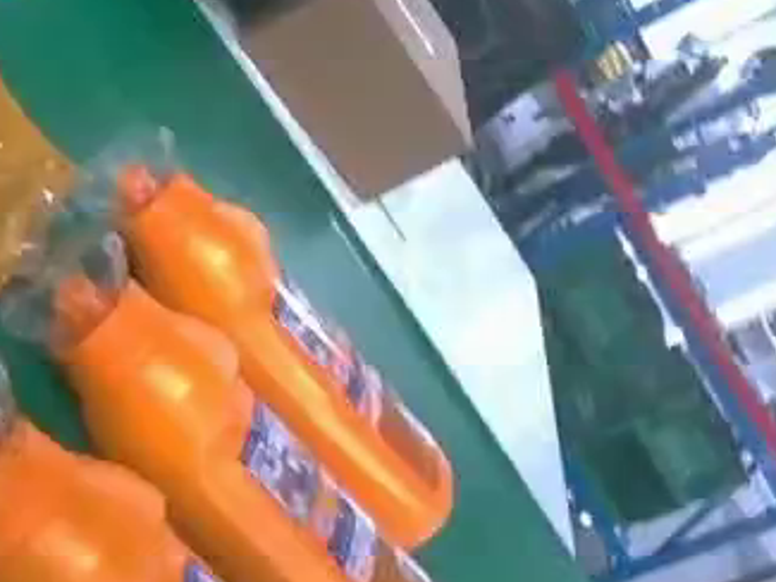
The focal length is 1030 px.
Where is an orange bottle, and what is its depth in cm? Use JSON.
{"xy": [199, 242], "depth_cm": 51.8}
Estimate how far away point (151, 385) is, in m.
0.433
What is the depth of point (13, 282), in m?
0.451
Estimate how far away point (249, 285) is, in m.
0.521
